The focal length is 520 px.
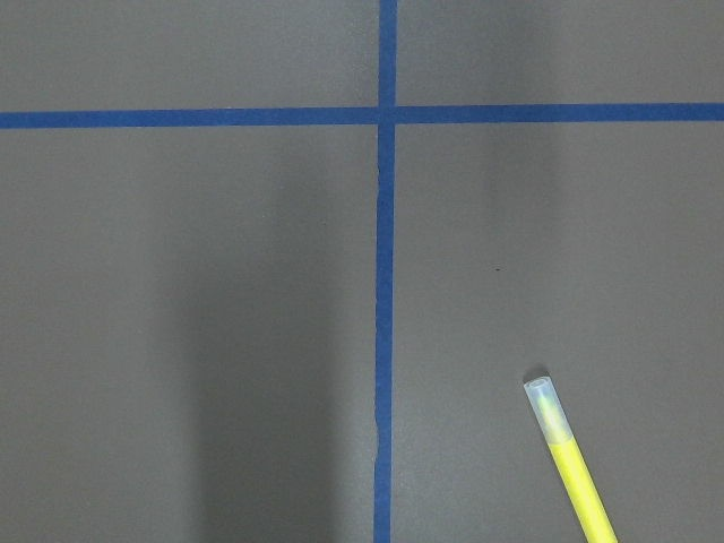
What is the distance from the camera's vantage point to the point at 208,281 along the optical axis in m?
0.32

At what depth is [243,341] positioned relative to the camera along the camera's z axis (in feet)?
1.04

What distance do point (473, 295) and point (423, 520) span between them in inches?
5.48

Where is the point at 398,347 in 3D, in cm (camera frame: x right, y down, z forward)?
(2.2, 4.7, 31.1)

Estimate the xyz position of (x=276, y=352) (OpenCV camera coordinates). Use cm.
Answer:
(-5.2, 5.0, 31.6)

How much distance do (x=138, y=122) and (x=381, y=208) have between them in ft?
0.51

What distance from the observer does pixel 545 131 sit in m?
0.30

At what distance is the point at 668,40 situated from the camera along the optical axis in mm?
294

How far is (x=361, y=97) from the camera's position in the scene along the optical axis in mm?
307

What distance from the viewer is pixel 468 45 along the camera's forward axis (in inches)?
11.87

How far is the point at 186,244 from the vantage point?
0.32 metres

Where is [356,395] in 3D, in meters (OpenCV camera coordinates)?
(-0.003, 0.076, 0.314)

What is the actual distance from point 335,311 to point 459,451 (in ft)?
0.37

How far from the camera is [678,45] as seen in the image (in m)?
0.29

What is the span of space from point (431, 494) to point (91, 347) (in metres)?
0.23

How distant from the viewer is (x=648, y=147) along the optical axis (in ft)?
0.98

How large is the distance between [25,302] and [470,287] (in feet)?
0.90

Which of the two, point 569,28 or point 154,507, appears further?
point 154,507

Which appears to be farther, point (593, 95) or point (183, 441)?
point (183, 441)

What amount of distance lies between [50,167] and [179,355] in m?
0.14
